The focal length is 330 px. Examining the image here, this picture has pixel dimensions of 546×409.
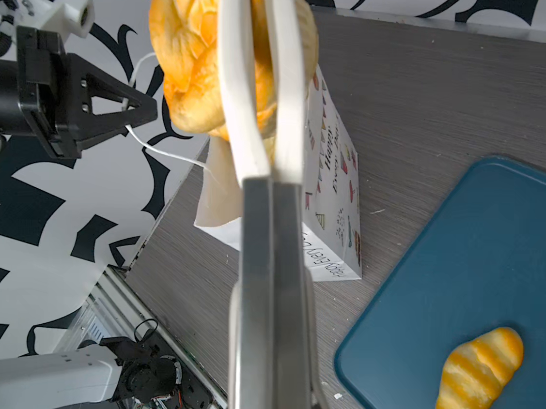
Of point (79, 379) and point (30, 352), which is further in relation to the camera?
point (30, 352)

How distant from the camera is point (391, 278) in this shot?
0.474m

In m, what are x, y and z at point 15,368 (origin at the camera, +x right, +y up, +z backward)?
(-0.288, -0.172, -0.353)

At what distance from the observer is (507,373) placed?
0.354m

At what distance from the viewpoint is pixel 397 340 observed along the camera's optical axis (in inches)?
17.29

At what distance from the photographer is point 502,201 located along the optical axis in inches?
17.68

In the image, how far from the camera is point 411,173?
0.526 metres

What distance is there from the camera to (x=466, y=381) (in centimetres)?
35.8

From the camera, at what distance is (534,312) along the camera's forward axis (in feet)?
1.262

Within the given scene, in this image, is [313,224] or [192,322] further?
[192,322]

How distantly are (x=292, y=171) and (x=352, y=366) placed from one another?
1.490 ft

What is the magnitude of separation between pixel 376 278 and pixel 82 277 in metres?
0.645

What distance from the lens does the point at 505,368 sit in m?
0.355

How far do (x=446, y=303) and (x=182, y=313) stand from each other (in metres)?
0.464

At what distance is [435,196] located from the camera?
1.628ft

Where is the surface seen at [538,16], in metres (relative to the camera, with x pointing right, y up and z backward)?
(0.406, 0.267, -0.521)

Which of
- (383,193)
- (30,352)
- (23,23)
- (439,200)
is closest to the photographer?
(23,23)

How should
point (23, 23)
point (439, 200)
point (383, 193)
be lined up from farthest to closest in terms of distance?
point (383, 193) > point (439, 200) > point (23, 23)

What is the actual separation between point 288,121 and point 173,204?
0.712 m

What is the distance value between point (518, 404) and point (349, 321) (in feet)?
0.713

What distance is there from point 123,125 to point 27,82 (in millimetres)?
78

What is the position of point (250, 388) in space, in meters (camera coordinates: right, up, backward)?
(-0.005, -0.034, -0.062)

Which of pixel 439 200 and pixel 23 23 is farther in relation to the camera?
pixel 439 200
